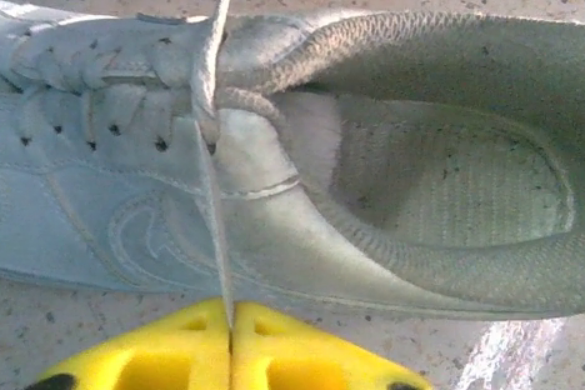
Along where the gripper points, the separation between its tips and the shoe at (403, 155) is 6 cm.
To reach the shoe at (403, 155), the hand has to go right.
